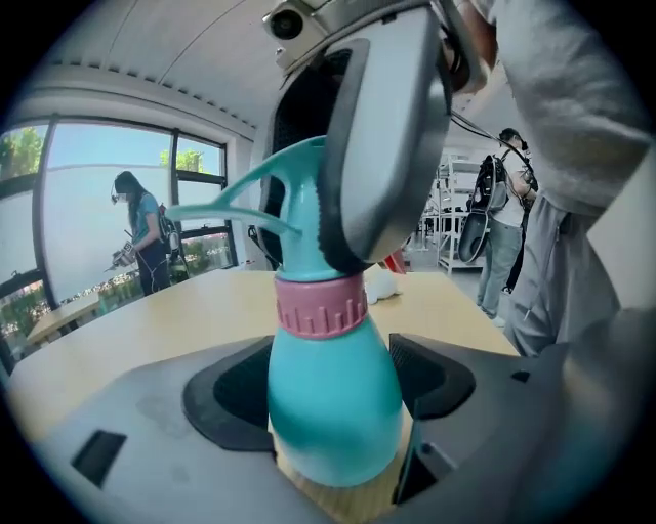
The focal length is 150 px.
Query: How far off is pixel x=190, y=225 from pixel x=213, y=273? [m] No need to be exact. Number only.
Result: 1.8
Query: Compute the depth of pixel x=254, y=317 in camera coordinates. [m] No need to be exact. Number only.
Result: 0.3
Query: Tell me the distance from the camera to pixel x=211, y=199. [m] No need to be exact. Number only.
Result: 2.0
Query: Which lies at the greater depth: pixel x=213, y=273 or pixel x=190, y=225?
Result: pixel x=190, y=225
Query: Of pixel x=244, y=203 and pixel x=234, y=295, which has the smaller depth?
Result: pixel x=234, y=295
Query: What's the z-distance of pixel x=227, y=238 from the camera? [m] No need to be exact. Number only.
Result: 2.3
Query: Roughly how far is pixel x=211, y=199 from pixel x=227, y=238 in the actual scene? [m] No need to be exact. Number only.
Result: 0.7
